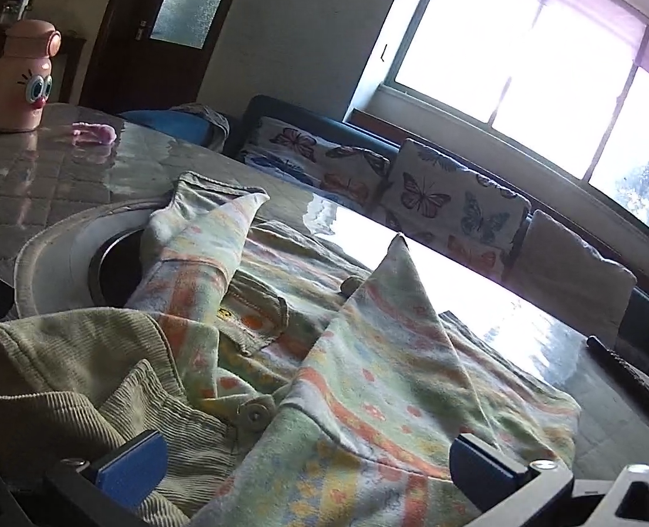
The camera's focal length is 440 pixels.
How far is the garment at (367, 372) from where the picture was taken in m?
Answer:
0.24 m
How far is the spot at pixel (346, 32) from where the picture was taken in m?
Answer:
1.91 m
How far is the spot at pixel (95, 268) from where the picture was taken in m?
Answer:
0.26 m
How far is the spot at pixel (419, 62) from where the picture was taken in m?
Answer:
2.53 m
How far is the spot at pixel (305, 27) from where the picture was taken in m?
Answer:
1.93 m
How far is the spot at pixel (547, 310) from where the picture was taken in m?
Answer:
1.68 m
